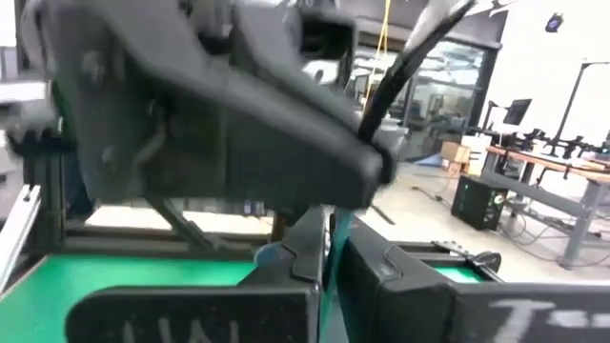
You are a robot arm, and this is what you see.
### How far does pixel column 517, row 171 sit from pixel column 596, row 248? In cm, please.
91.0 centimetres.

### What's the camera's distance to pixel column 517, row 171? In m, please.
3.164 metres.

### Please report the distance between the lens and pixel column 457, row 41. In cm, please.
453.4 centimetres.

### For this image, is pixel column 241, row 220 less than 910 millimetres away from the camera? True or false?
True.

